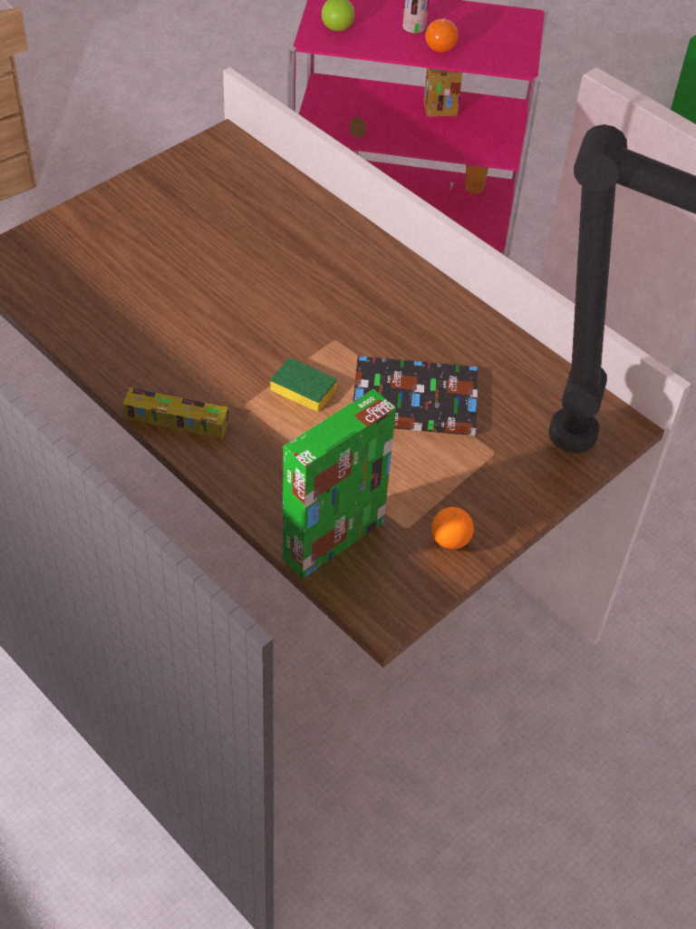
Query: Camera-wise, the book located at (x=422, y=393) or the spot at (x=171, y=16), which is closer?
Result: In the comparison between the book located at (x=422, y=393) and the spot at (x=171, y=16), the closer to the camera is the book located at (x=422, y=393).
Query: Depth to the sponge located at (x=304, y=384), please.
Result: The camera sees the sponge located at (x=304, y=384) at a depth of 2.53 meters.
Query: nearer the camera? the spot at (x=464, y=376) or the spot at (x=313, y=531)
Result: Measured from the camera, the closer of the spot at (x=464, y=376) and the spot at (x=313, y=531) is the spot at (x=313, y=531).
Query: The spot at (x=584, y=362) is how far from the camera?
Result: The spot at (x=584, y=362) has a depth from the camera of 2.34 meters.
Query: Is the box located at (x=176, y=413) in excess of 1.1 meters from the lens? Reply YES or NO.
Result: YES
